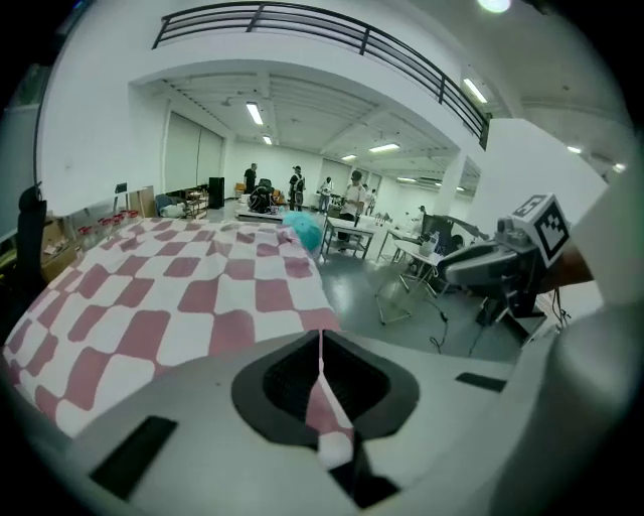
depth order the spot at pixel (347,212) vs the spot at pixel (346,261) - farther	spot at pixel (347,212)
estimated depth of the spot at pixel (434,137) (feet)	7
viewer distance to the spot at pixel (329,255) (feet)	8
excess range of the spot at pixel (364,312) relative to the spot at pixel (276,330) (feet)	4
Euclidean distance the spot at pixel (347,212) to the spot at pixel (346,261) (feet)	3
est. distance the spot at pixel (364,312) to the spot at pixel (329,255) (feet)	4
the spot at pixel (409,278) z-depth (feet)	7
